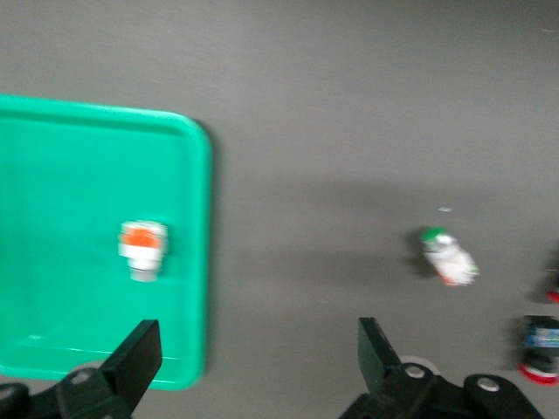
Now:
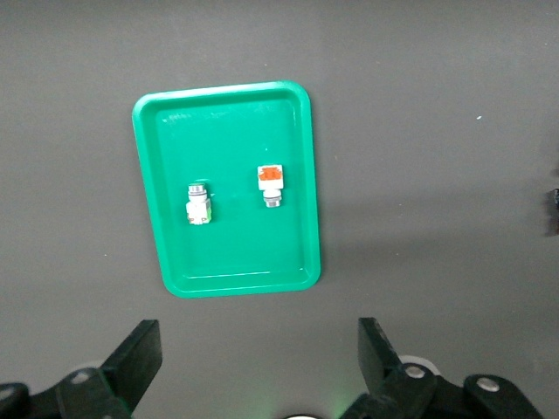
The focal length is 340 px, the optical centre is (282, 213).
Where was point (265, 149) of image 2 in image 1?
[144, 199]
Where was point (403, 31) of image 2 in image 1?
[359, 73]
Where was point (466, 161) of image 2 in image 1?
[418, 261]
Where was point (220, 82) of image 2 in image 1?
[89, 94]
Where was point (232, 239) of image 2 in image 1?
[91, 306]
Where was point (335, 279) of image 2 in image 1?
[225, 378]
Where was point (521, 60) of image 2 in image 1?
[513, 145]
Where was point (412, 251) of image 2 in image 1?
[330, 360]
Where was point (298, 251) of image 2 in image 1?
[178, 337]
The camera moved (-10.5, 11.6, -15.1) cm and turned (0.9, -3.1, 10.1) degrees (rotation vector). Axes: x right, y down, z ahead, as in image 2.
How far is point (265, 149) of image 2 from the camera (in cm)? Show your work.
Same point in image 1: (144, 199)
Lens distortion: small
Without the rotation = (144, 199) rotated by (-0.9, 3.1, -10.1) degrees = (165, 227)
Disparity in x = 165 - 265 = -100 px
Pixels from centre = 165 - 282 = -117 px
Depth = (focal length * move right - pixels from centre * move ahead) / disparity = (340 * (-10.5) - (-117) * (-15.1)) / (-100) = (-3570 - 1766.7) / (-100) = -5336.7 / (-100) = 53.4 cm
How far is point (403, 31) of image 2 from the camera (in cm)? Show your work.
Same point in image 1: (359, 73)
Lens distortion: small
Without the rotation = (359, 73) rotated by (-0.9, 3.1, -10.1) degrees = (352, 65)
Disparity in x = 352 - 403 = -51 px
Pixels from centre = 352 - 282 = 70 px
Depth = (focal length * move right - pixels from centre * move ahead) / disparity = (340 * (-10.5) - 70 * (-15.1)) / (-51) = (-3570 - (-1057)) / (-51) = -2513 / (-51) = 49.3 cm
